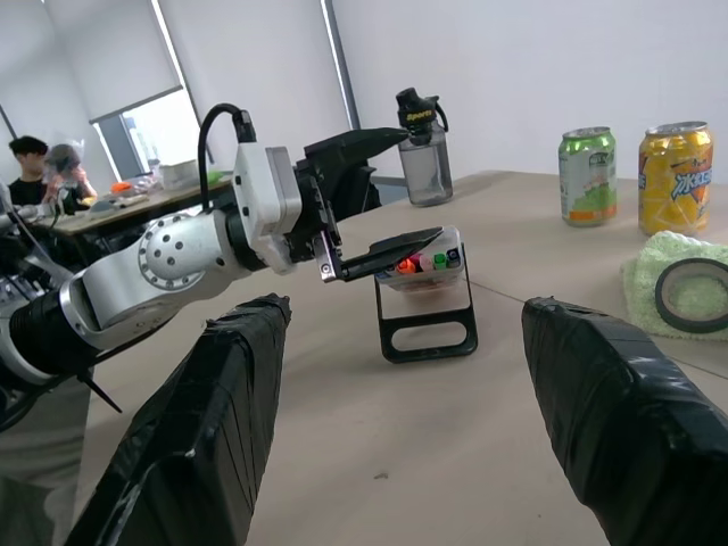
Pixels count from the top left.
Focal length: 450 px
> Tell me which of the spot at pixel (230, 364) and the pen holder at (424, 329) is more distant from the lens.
the pen holder at (424, 329)
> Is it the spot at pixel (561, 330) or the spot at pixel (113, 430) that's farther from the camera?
the spot at pixel (113, 430)
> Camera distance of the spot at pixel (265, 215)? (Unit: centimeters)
approx. 25.1 cm
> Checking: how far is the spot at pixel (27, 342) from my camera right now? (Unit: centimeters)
approx. 30.9 cm
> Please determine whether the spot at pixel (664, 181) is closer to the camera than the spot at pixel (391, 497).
nope
